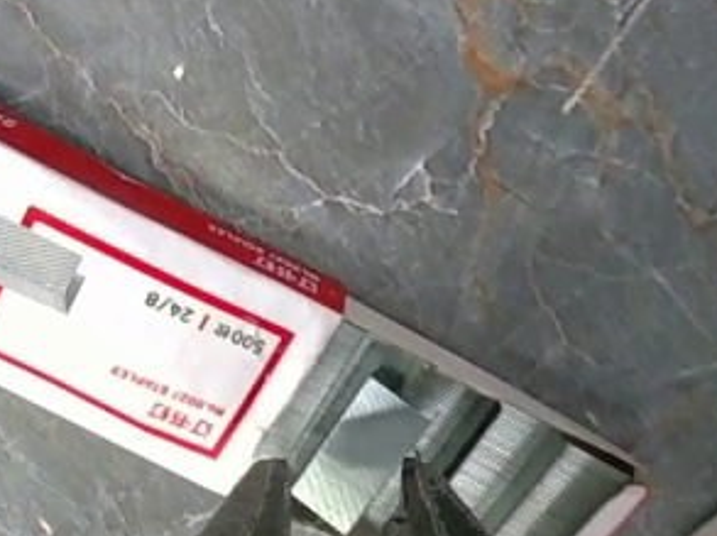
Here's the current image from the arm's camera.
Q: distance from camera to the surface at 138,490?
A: 17.0 centimeters
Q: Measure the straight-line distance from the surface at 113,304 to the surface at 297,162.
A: 3.5 centimeters
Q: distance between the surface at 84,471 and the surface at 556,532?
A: 8.5 centimeters
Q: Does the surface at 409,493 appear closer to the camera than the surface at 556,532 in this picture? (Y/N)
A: Y
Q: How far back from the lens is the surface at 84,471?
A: 17.0 centimeters
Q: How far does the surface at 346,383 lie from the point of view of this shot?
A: 15.3 centimeters
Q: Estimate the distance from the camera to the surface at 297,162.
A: 14.9 centimeters
